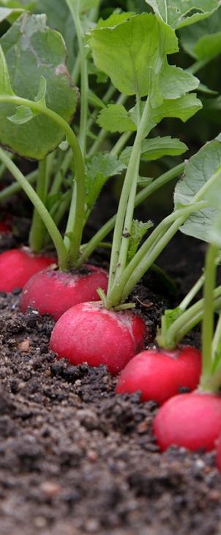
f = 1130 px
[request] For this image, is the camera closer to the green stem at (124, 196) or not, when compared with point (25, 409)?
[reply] no
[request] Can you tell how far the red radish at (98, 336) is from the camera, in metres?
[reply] 0.385
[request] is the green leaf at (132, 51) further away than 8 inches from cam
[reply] yes
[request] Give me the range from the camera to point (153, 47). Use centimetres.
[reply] 39.2
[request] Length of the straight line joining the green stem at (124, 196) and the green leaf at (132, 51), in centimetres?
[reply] 5.1
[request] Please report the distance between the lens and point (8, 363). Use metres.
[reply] 0.383
